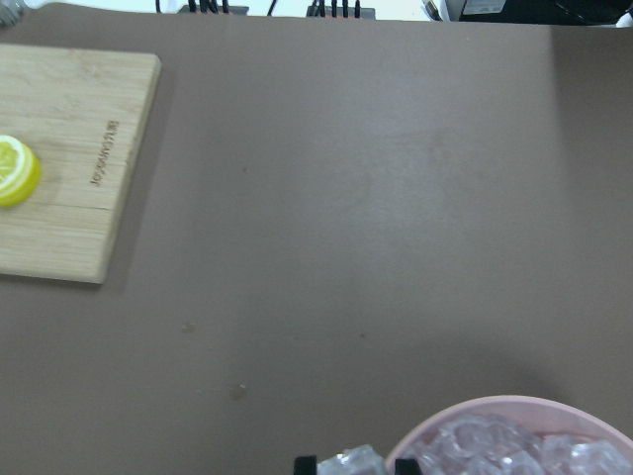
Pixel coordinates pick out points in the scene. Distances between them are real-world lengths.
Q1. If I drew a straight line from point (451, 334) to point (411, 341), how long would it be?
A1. 34 millimetres.

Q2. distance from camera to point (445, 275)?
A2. 400 millimetres.

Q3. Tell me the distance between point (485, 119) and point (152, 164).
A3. 330 millimetres.

